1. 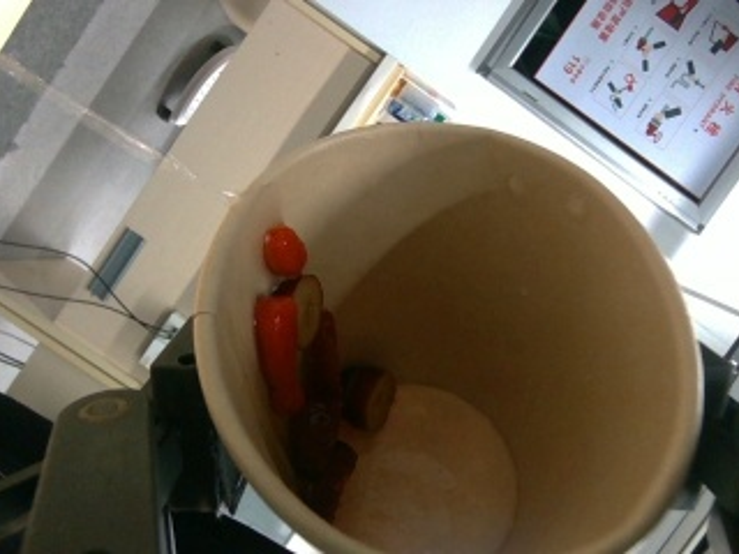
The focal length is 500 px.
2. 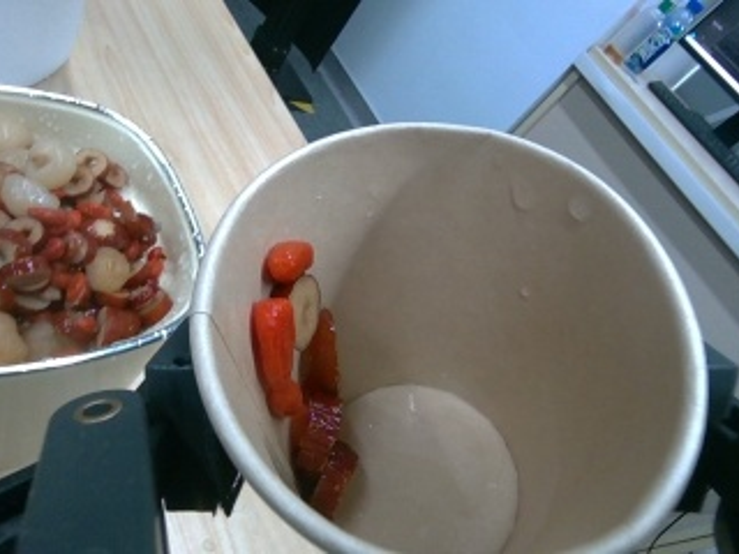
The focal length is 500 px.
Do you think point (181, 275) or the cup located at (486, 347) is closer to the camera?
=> The cup located at (486, 347)
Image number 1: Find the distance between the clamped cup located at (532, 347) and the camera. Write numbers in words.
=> One hundred seventeen millimetres
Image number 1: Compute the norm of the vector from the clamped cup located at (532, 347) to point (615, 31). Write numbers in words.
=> One thousand five hundred eighty-four millimetres
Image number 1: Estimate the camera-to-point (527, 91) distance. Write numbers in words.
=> One thousand three hundred ninety-six millimetres
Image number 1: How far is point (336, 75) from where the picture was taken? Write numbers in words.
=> One thousand four hundred four millimetres
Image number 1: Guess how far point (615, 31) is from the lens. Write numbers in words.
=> One thousand three hundred eighty-two millimetres
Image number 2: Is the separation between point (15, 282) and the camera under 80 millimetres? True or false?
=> False
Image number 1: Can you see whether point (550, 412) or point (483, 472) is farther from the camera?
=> Point (483, 472)
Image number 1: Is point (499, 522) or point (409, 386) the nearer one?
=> Point (499, 522)
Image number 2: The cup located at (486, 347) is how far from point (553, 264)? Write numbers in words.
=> Forty-one millimetres
